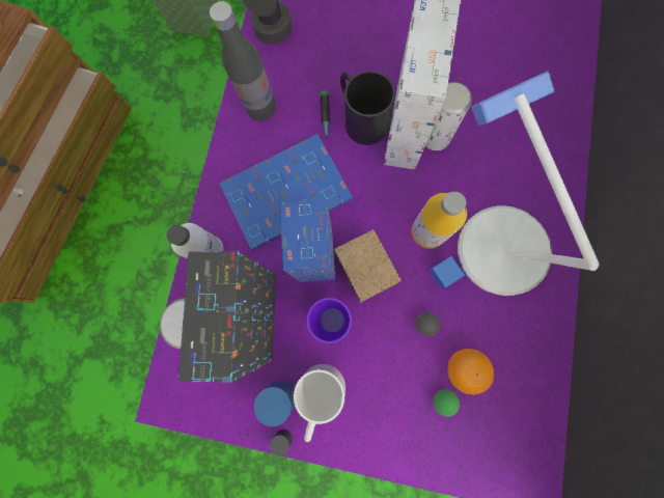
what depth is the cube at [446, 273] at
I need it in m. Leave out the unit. 0.614
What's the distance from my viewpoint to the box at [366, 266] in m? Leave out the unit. 0.601
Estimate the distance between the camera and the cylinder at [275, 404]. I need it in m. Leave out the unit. 0.563
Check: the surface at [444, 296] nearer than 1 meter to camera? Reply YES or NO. YES.
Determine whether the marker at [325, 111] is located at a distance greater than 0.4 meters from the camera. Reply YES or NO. YES.
